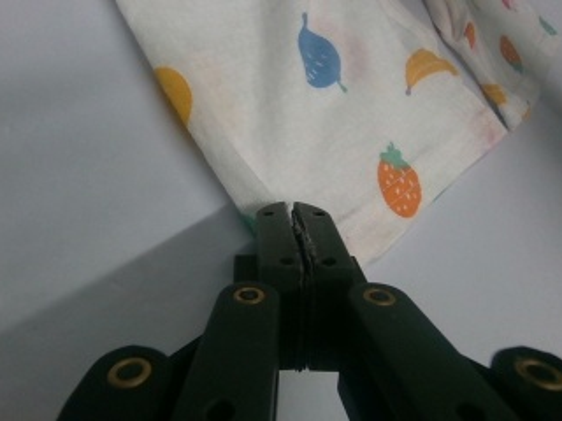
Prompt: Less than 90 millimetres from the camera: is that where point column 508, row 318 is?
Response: no

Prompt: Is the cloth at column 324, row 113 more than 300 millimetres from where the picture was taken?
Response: no

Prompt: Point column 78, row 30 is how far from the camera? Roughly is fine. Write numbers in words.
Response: one hundred six millimetres

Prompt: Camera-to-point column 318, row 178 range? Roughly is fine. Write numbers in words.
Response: one hundred thirty-two millimetres

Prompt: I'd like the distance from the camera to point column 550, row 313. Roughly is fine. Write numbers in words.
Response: one hundred eighty-four millimetres

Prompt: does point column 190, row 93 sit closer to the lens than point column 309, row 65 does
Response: yes

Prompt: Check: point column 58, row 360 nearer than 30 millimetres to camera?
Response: no

